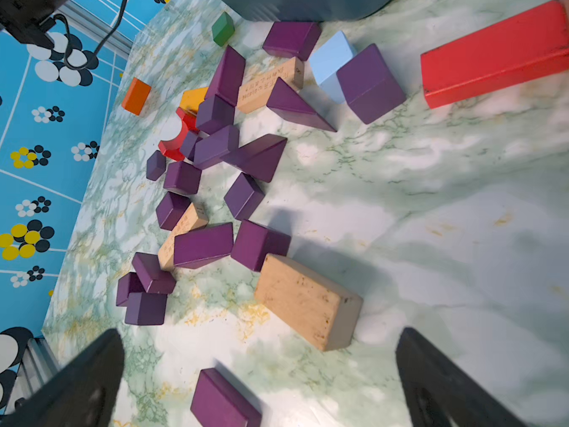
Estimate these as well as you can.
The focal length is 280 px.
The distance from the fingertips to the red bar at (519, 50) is 7 inches.
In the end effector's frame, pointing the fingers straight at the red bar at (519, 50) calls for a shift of 5 inches right and 3 inches up.
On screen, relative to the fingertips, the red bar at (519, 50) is higher.
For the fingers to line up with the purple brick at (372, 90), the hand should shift 3 inches right.
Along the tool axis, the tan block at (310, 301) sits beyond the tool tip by 2 inches.
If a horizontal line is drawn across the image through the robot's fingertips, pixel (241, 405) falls below it.
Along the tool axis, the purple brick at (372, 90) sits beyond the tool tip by 5 inches.
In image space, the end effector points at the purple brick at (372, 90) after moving up.
